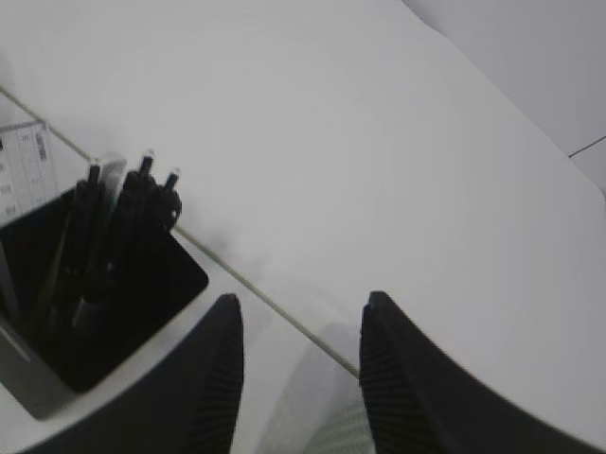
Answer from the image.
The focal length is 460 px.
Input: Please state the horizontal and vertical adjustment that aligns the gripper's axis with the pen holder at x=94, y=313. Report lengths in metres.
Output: Left by 0.091 metres and down by 0.056 metres
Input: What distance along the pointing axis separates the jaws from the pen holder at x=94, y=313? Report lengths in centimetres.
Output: 7.5 centimetres
